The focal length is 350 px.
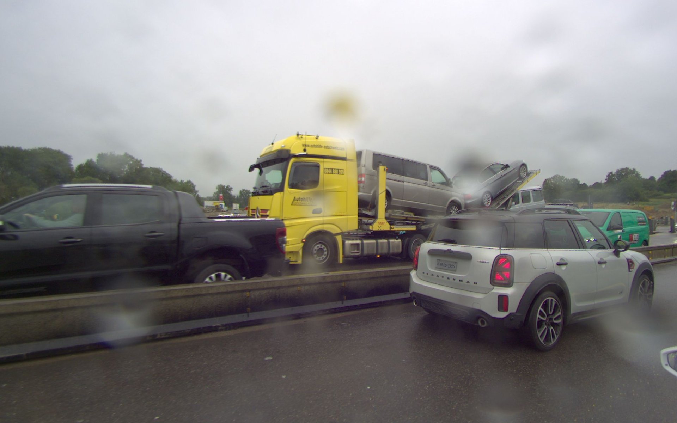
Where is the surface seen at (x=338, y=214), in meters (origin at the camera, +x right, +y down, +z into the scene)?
(-0.08, 0.02, 9.92)

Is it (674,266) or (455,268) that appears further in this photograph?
(674,266)

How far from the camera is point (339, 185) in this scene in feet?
32.5

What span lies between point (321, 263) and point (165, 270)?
5474mm

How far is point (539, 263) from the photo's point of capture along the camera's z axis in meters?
3.96

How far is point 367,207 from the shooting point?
10432mm

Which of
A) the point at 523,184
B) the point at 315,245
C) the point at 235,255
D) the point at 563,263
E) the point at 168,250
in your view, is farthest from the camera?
the point at 523,184

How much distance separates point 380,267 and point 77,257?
3667 millimetres

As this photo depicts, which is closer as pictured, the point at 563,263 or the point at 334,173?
the point at 563,263

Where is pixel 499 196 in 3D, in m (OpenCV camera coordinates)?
(6.65, -0.69, 14.54)

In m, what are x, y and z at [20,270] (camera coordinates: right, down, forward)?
(-3.65, 0.62, 3.95)

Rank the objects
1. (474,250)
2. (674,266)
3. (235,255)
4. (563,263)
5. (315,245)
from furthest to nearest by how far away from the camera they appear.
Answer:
(674,266) > (315,245) > (235,255) > (563,263) > (474,250)

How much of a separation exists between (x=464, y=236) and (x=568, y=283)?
5.63 ft

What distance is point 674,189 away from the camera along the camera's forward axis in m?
30.0

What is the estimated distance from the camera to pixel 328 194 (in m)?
9.70

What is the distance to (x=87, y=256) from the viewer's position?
13.9 feet

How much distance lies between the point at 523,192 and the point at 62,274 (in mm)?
16230

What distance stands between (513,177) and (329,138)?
30.1 ft

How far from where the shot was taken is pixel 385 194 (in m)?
10.9

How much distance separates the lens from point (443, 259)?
12.0 ft

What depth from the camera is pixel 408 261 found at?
3984 millimetres

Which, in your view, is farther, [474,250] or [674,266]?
[674,266]

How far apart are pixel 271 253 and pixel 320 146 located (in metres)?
4.65
